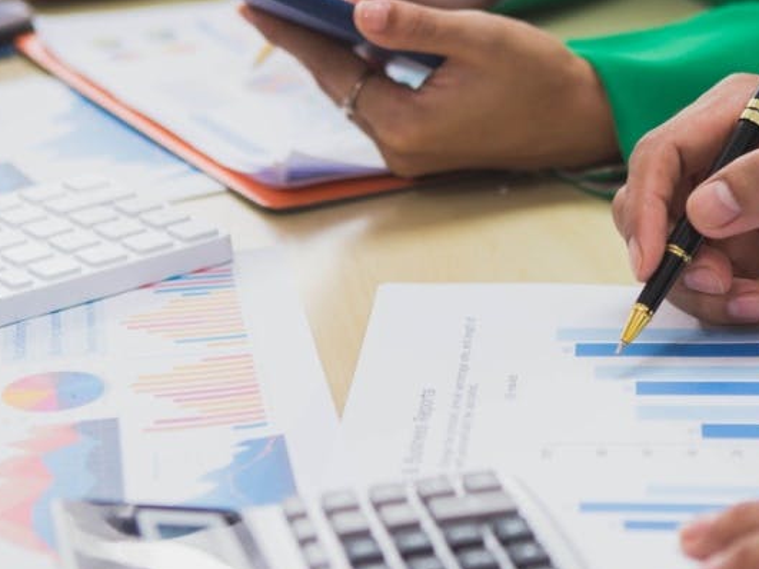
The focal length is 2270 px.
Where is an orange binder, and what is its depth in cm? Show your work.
Position in the image: (203, 160)
Opposite edges: (15, 43), (412, 185)
Span in pixels = sqrt((412 - 15)^2 + (185 - 43)^2) = 422 px
Real span ≈ 17.5 cm
Depth = focal length * real span / span in pixels = 2270 * 17.5 / 422 = 94.1 cm
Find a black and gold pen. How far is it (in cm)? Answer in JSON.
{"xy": [743, 140], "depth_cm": 81.9}
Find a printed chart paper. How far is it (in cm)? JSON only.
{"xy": [673, 471], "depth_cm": 71.4}
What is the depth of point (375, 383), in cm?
76.9
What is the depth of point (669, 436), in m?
0.734
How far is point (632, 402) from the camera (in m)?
0.755
